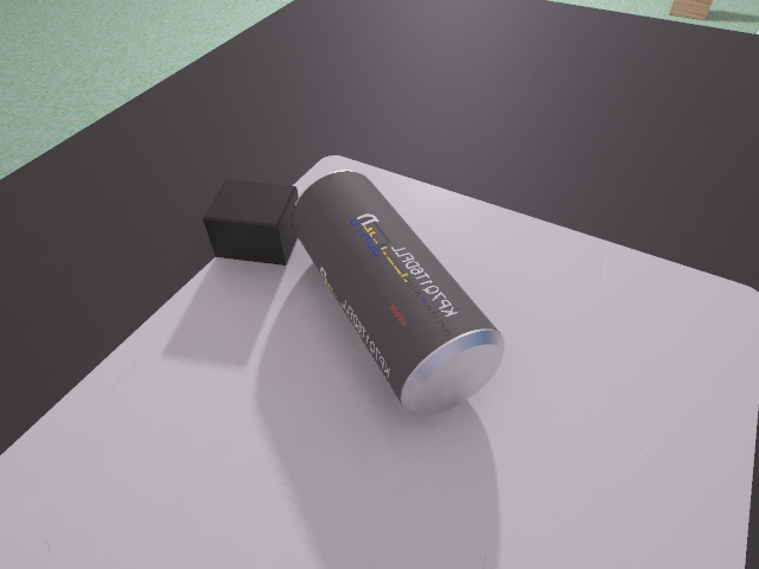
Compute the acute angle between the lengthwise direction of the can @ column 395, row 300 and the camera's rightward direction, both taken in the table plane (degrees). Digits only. 62
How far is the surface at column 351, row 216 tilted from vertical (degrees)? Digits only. 77
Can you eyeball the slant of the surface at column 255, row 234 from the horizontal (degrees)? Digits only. 90
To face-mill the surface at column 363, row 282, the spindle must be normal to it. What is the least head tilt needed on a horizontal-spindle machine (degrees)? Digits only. 46
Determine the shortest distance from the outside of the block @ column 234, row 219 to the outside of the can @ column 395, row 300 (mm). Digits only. 5
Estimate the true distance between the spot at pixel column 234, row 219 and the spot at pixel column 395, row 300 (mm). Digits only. 117
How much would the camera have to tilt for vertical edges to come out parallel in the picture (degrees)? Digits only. 48
